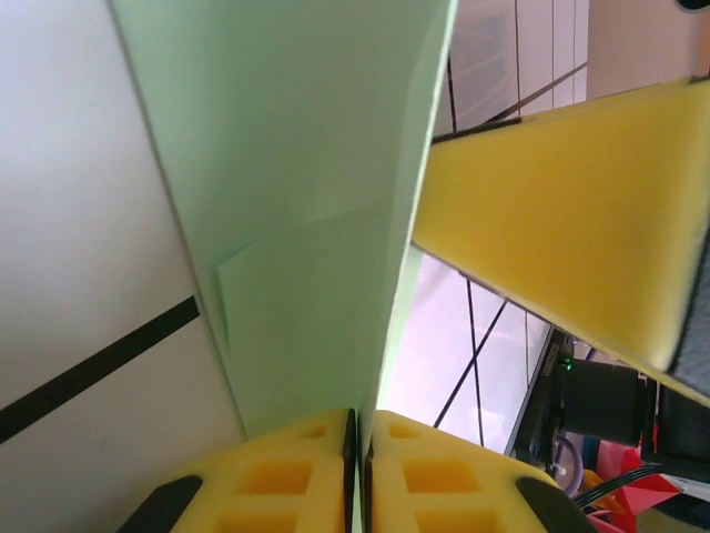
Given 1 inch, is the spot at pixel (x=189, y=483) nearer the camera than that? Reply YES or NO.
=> NO
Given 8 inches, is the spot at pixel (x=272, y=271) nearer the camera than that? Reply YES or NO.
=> YES
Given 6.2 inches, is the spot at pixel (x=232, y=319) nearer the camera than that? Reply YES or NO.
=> YES
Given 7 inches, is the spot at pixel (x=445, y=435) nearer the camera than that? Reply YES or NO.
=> YES
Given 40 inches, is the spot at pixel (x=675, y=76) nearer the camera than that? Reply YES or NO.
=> YES
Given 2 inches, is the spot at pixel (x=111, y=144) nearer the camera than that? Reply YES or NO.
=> NO
